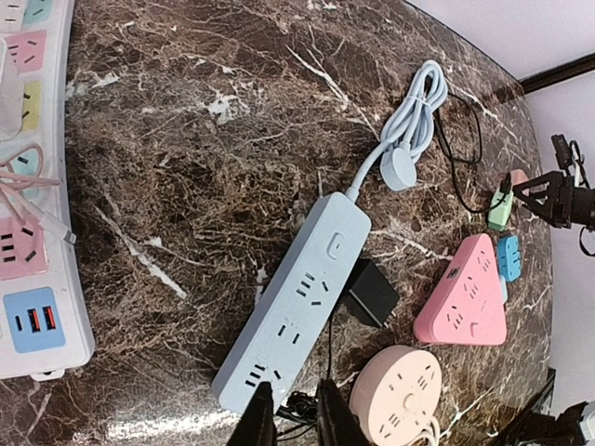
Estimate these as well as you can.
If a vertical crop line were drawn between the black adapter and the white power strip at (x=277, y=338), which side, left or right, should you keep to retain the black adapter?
right
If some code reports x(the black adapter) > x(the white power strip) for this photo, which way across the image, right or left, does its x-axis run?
right
